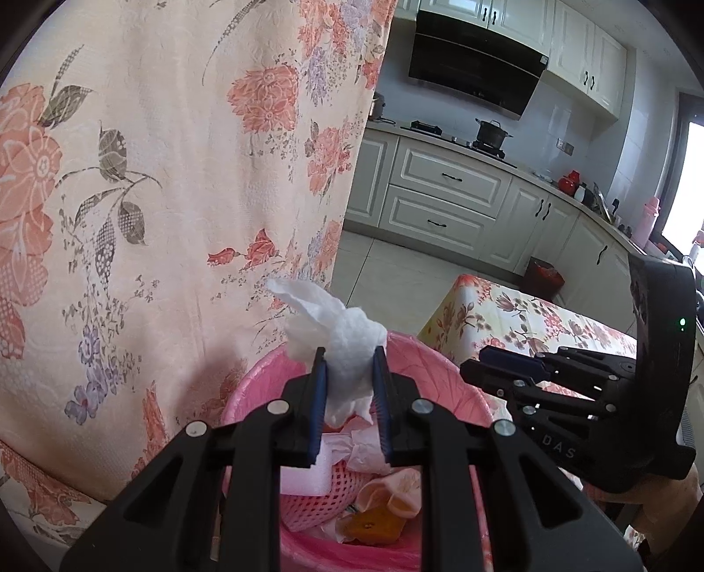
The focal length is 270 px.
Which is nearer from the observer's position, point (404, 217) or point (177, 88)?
point (177, 88)

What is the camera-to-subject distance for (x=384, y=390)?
0.090 meters

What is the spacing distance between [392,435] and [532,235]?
6.292 feet

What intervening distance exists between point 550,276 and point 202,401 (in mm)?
1855

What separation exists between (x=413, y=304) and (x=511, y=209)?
2.977 ft

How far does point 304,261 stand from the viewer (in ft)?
1.487

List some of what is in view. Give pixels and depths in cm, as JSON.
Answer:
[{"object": "floral cloth", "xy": [154, 154], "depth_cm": 11.5}, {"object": "crumpled white tissue", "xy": [339, 343], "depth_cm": 11.8}]

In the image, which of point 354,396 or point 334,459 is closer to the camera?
point 354,396

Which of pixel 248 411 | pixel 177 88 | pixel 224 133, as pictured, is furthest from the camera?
pixel 248 411

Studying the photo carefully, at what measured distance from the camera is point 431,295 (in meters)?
1.493

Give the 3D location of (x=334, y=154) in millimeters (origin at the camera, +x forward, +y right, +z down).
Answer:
(410, -26, -224)

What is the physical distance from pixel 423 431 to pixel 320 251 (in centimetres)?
48.9

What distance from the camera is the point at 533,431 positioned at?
92 mm

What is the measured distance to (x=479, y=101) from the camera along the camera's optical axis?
1501mm

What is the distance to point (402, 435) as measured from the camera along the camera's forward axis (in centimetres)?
7.1

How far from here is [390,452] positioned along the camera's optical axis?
0.066 metres

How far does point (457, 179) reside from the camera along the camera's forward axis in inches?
57.79

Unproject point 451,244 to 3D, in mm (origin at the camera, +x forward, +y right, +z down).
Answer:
(1718, 677, -305)
